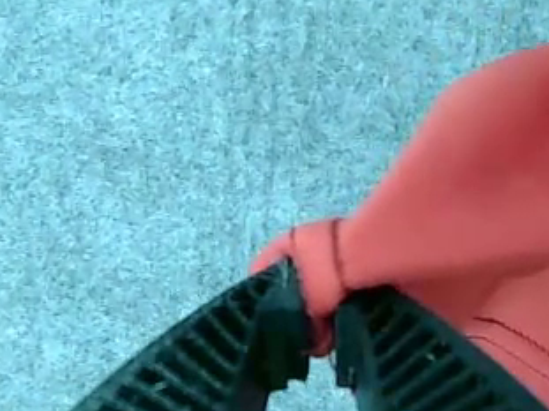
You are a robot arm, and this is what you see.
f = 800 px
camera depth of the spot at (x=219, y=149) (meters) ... 0.278
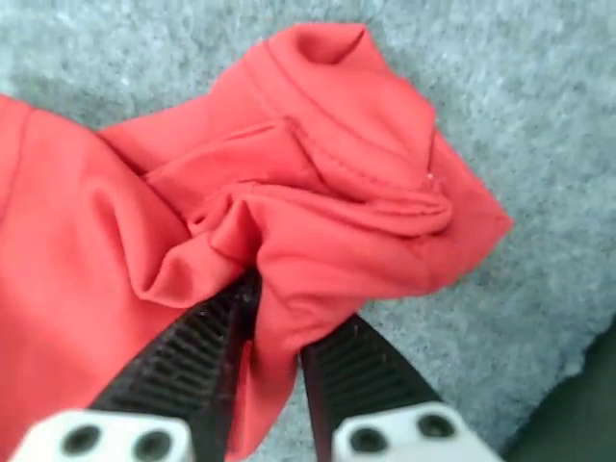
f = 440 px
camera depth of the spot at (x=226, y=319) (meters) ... 0.109
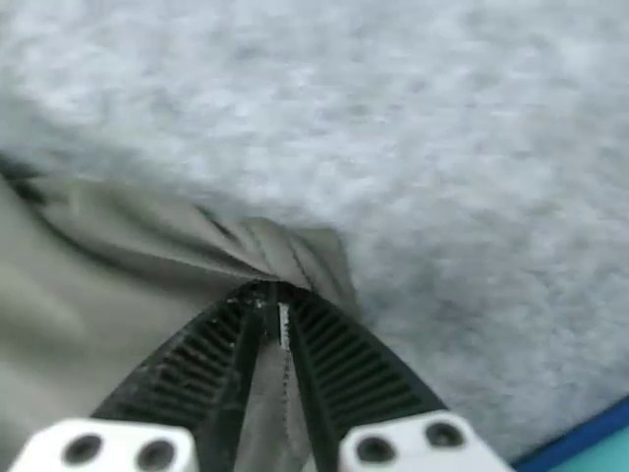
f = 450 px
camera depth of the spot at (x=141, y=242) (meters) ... 0.118
